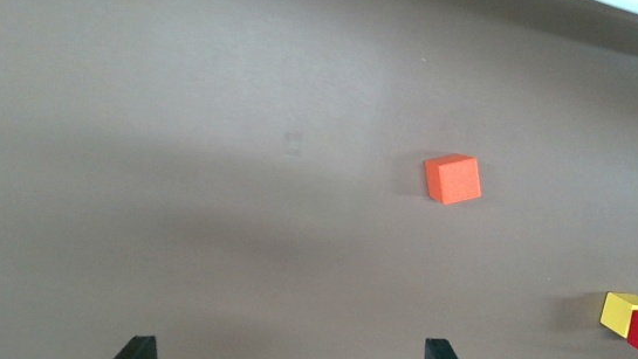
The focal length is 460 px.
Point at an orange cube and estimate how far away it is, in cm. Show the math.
Position in the image: (453, 179)
Opposite edges: (426, 183), (479, 175)
Apparent span = √((479 − 426)² + (183 − 175)²) = 54 px
Physical span ≈ 6.6 cm
Distance from the camera = focal length × physical span / apparent span = 460 × 6.6 / 54 = 56.2 cm
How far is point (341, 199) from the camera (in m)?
0.580
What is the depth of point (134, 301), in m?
0.560
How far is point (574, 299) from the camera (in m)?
0.655
